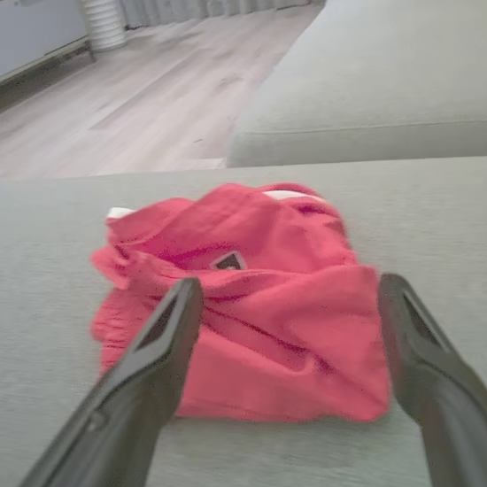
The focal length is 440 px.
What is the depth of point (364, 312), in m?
0.203
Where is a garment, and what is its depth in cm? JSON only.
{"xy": [289, 355], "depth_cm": 21.0}
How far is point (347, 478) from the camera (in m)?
0.189
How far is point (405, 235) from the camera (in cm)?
30.6
